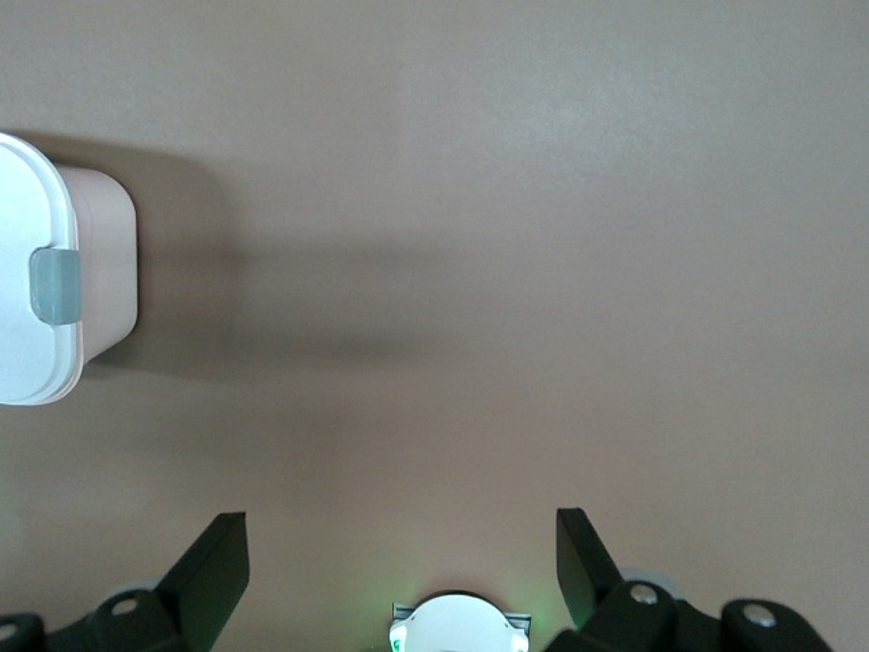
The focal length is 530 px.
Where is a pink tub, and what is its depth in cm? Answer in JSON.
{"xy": [105, 260], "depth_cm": 51.2}
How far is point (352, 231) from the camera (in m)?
0.572
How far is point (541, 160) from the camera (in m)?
0.538
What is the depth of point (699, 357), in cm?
58.5
